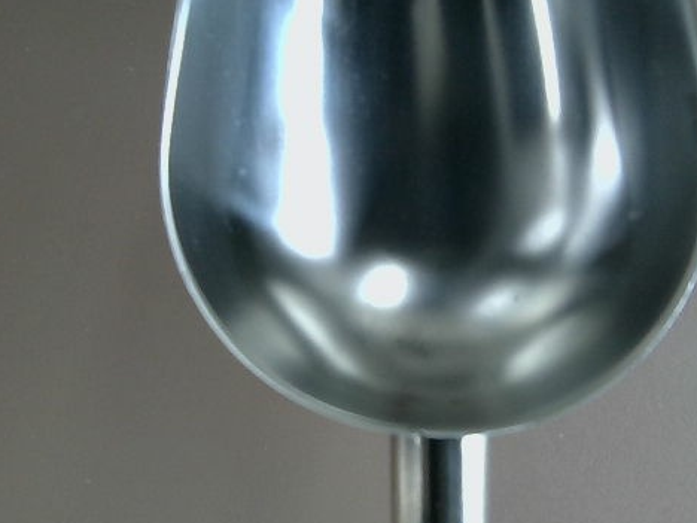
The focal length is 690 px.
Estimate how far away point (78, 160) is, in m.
0.302
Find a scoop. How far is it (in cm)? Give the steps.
Position in the image: (438, 157)
Edge pixels: (198, 306), (679, 306)
Size in the image = 679 - 198 = 481 px
True size ≈ 8.9 cm
Distance = focal length × true size / size in the image = 690 × 8.9 / 481 = 12.8 cm
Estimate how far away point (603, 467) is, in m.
0.326
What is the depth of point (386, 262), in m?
0.137
